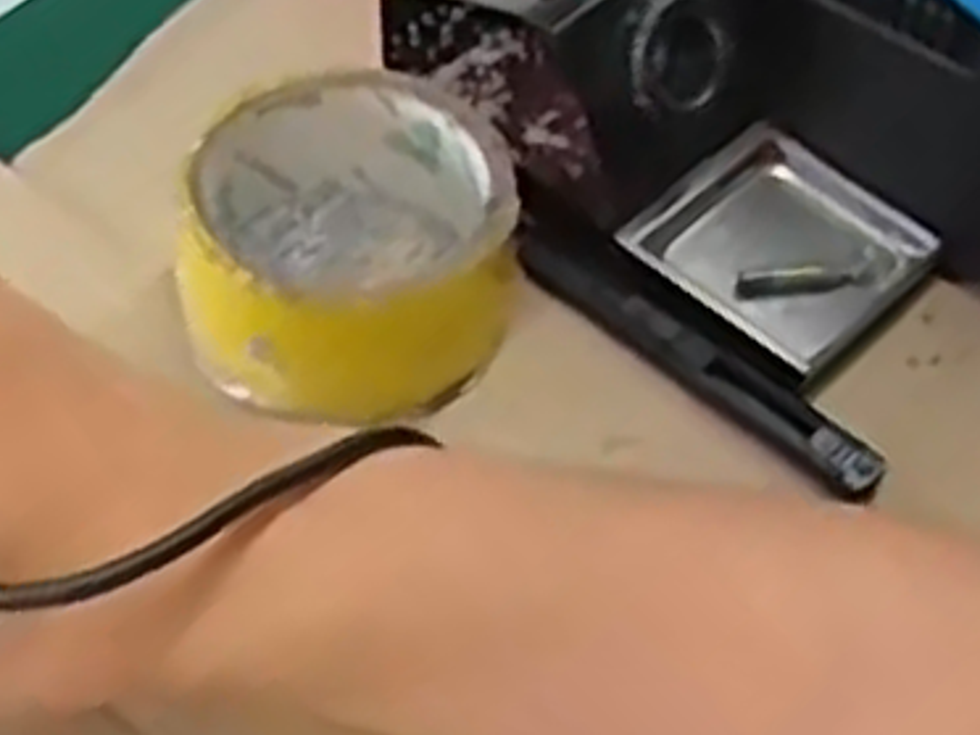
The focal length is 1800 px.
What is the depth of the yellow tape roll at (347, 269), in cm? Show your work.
Edges: (347, 69), (347, 426)
Actual size ~ 9.4 cm
Size in the image = 426 - 69 = 357 px
Distance from the camera = focal length * actual size / size in the image = 1800 * 9.4 / 357 = 47.4 cm
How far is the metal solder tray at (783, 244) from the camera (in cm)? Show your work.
Edges: (688, 174), (883, 321)
Actual size ~ 7.0 cm
Size in the image = sqrt((883 - 688)**2 + (321 - 174)**2) = 244 px
Distance from the camera = focal length * actual size / size in the image = 1800 * 7.0 / 244 = 51.6 cm
